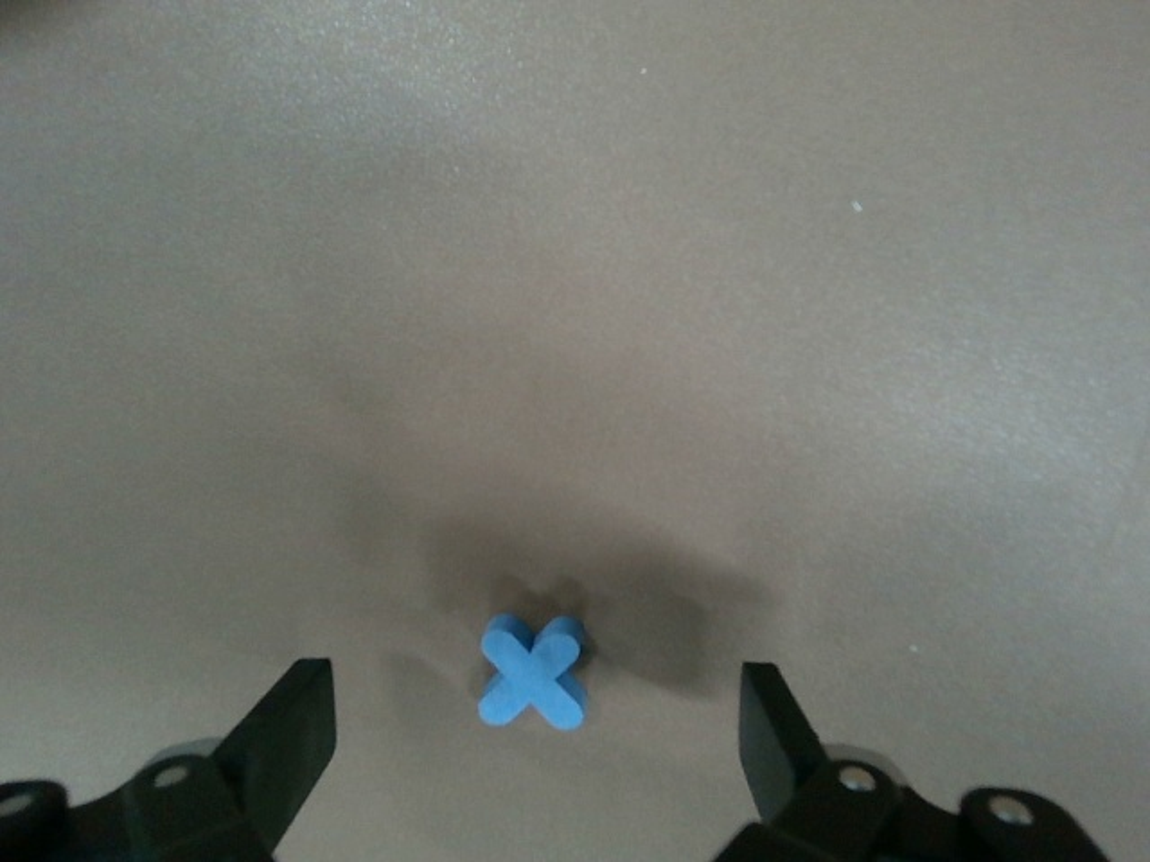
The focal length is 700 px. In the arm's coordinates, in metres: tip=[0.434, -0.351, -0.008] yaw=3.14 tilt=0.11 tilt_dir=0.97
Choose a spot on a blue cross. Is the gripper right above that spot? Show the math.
Blue cross: pixel (530, 670)
Going straight down, the gripper lands at: (537, 701)
Gap right in the picture ≈ 0.000 m
Gap up in the picture ≈ 0.012 m
Picture right, in the arm's axes = (cos(yaw), sin(yaw)) = (cos(3.14), sin(3.14)) = (-1.000, 0.002)
Picture up, in the arm's axes = (-sin(yaw), cos(yaw)) = (-0.002, -1.000)
Move = gap right * picture right + gap up * picture up = 0.000 * (-1.000, 0.002) + 0.012 * (-0.002, -1.000) = (0.000, -0.012) m
Goal = tip + move = (0.434, -0.351) + (0.000, -0.012) = (0.434, -0.363) m
Length of the move = sqrt(0.000^2 + (-0.012)^2) = 0.012 m
Lined up (within 0.02 m)? 0.012 < 0.02, so yes
